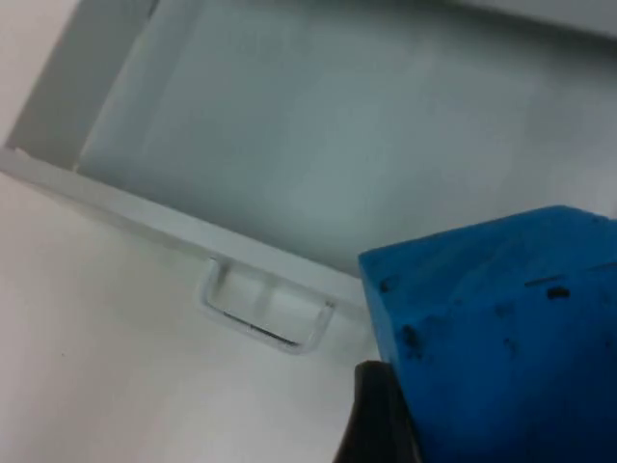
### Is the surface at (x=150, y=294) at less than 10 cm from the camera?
No.

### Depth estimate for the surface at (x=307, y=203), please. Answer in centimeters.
33.5

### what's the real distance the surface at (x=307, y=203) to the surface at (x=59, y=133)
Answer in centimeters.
15.3

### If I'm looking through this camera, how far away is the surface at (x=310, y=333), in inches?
12.1

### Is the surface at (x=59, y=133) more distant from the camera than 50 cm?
No.

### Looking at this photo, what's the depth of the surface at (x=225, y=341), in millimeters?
312

